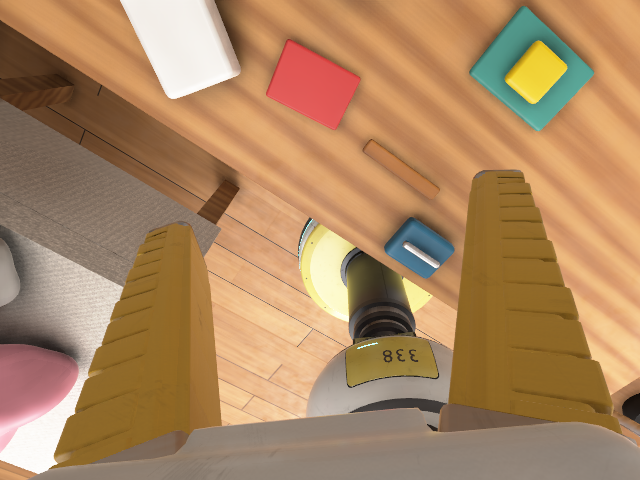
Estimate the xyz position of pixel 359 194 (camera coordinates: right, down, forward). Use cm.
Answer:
(5.9, -6.8, 55.6)

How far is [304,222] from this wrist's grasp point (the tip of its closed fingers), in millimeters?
1209

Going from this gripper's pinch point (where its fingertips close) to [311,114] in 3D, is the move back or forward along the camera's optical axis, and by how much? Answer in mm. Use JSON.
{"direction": "forward", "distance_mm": 330}

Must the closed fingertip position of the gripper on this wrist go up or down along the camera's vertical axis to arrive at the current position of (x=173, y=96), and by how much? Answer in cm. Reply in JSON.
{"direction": "up", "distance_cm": 16.8}

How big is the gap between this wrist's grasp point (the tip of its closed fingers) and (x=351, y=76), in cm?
36.9

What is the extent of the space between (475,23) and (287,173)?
11.95 inches

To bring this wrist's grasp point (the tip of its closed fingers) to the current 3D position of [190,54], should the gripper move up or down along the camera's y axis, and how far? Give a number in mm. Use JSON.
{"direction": "up", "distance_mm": 207}

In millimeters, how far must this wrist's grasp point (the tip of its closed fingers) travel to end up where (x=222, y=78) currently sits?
350

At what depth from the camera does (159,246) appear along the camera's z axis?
0.142m

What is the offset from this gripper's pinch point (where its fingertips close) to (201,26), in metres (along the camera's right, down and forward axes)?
(-0.137, -0.231, 0.245)

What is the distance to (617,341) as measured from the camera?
66.7 cm

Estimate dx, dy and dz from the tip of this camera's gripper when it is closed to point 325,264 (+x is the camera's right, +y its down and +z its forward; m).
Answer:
(0.012, 0.082, 0.972)

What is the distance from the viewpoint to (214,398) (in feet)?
0.326

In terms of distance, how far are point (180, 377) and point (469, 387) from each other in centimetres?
5.9

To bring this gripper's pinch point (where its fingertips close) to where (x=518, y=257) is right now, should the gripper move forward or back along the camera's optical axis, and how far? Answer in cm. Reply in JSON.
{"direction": "back", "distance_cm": 7.5}

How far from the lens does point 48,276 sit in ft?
2.200

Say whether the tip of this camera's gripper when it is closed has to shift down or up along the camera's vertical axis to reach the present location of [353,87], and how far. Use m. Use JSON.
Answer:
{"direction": "up", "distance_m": 0.191}

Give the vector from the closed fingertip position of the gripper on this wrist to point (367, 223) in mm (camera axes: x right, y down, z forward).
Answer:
(69, -19, 409)

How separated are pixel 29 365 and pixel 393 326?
70.8 cm

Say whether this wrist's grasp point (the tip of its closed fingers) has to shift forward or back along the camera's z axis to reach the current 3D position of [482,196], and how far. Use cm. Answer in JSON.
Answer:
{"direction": "back", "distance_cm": 3.7}
